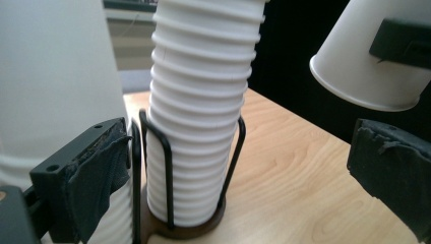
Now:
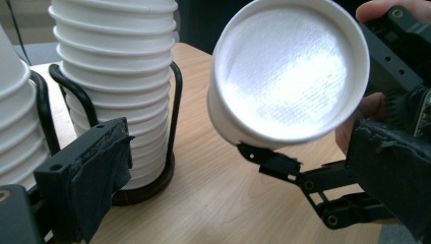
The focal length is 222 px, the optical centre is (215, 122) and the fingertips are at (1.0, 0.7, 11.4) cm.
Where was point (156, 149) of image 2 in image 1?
[211, 189]
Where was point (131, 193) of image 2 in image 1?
[184, 230]
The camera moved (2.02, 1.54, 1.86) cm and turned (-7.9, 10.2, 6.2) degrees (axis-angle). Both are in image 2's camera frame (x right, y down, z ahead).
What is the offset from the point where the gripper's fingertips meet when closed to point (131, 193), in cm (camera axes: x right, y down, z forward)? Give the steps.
In image 1: (184, 230)
Lens distortion: small
Corrected for the turn = (184, 230) rotated by (7.9, -10.2, -6.2) degrees = (155, 202)
Shift in x = 155 - 131 = 24 px
Pixels from centre = 155 - 215 = -60 px
Depth = (focal length * move right - pixels from centre * move ahead) / shift = (222 * 2.02 - (-60) * 1.86) / 24 = (448.44 - (-111.6)) / 24 = 560.04 / 24 = 23.3 cm
Right of the camera: about -8.9 cm
Down from the camera: about 7.6 cm
From the fingertips = (right, down, depth) - fingertips = (-8.9, 7.6, 23.3) - (1.0, 0.7, 11.4) = (-9.9, 6.9, 11.9) cm
Between the fingers? no
